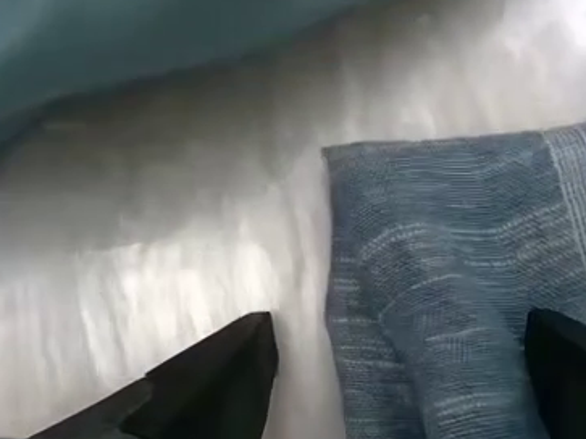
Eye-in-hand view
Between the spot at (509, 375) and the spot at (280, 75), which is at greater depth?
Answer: The spot at (280, 75).
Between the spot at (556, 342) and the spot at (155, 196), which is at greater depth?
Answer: The spot at (155, 196).
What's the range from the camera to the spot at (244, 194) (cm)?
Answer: About 11.9 centimetres.
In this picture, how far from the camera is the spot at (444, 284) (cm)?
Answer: About 10.0 centimetres.
